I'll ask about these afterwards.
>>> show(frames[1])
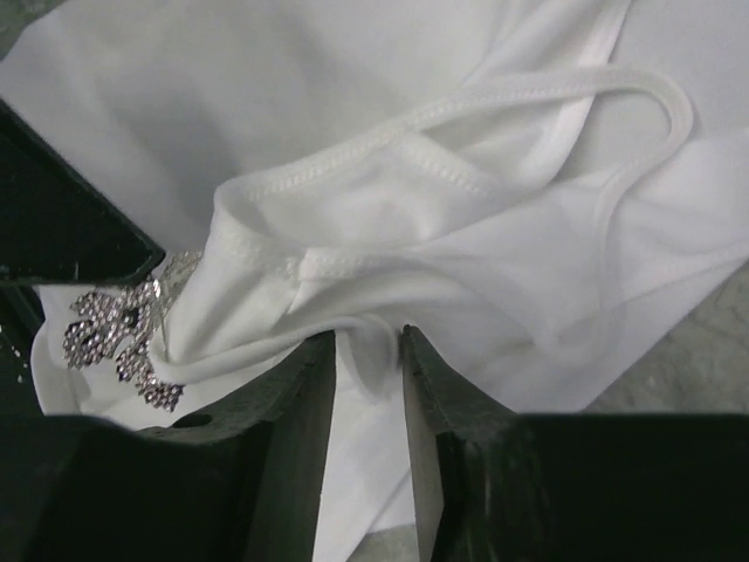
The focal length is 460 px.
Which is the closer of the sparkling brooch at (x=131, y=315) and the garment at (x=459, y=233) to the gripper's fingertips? The garment
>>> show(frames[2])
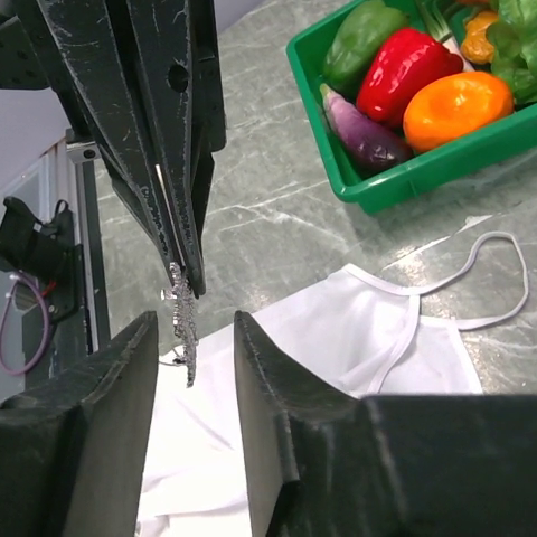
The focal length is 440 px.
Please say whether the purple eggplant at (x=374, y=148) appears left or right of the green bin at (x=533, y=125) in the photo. Left
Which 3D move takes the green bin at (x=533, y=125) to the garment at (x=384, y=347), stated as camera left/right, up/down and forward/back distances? 101 mm to the left, 178 mm down, 38 mm forward
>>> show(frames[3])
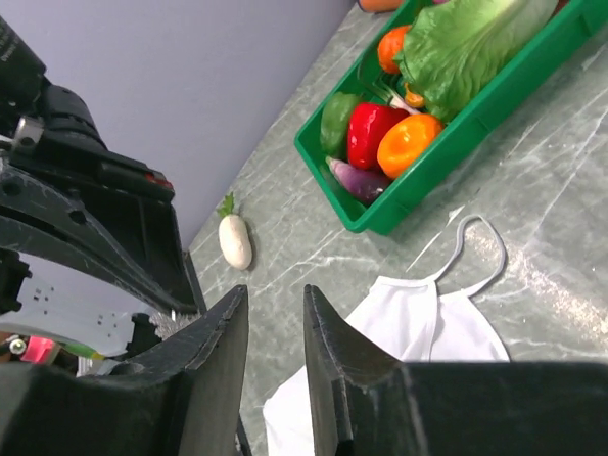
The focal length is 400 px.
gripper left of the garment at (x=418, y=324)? Yes
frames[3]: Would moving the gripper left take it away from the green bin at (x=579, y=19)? Yes
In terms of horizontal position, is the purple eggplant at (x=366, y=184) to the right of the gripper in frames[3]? Yes
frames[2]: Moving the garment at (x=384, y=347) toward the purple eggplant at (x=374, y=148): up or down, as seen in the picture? Up
